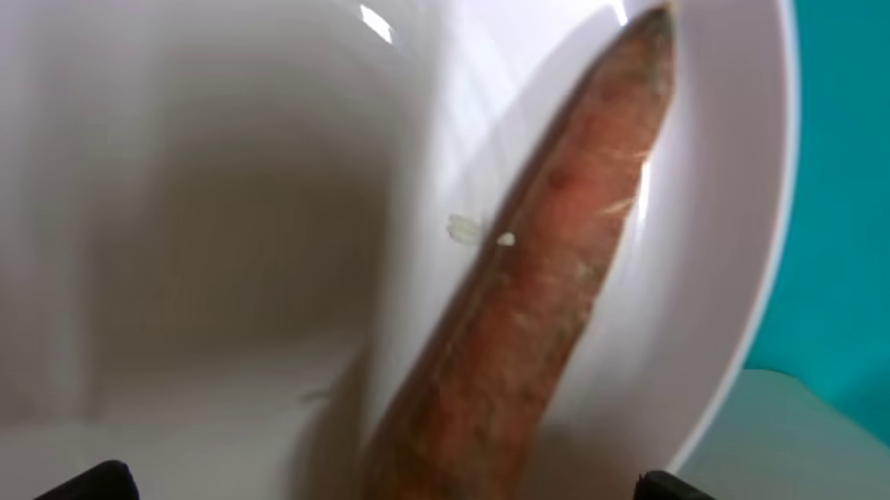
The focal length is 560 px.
Prompt: Straight-line check: does the white plate located at (146,162) lie more than 40 mm from the fingertips?
Response: yes

Prompt: Could you check whether the carrot is right or left of the gripper in this image?
Response: right

